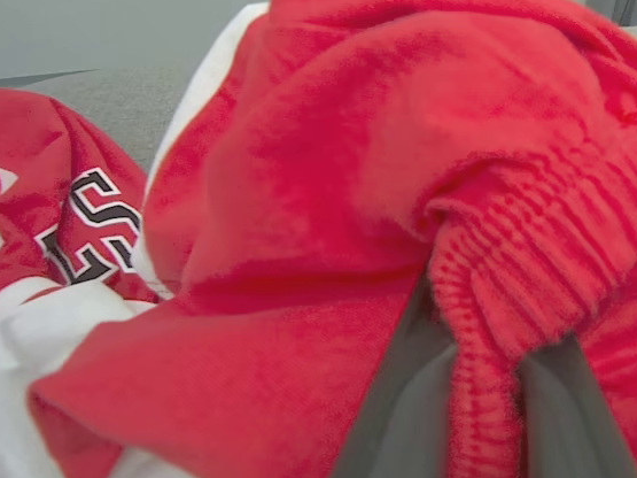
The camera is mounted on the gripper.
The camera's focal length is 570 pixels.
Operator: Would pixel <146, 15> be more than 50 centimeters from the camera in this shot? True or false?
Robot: true
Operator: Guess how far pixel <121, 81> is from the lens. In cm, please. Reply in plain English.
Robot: The camera is 40.0 centimeters from pixel <121, 81>.
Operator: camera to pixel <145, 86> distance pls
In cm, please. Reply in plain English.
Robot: I'd say 39.3 centimeters.
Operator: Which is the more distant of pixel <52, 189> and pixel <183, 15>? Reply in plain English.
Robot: Pixel <183, 15> is further.
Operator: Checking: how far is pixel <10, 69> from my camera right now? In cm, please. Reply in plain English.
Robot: Looks like 83.5 centimeters.
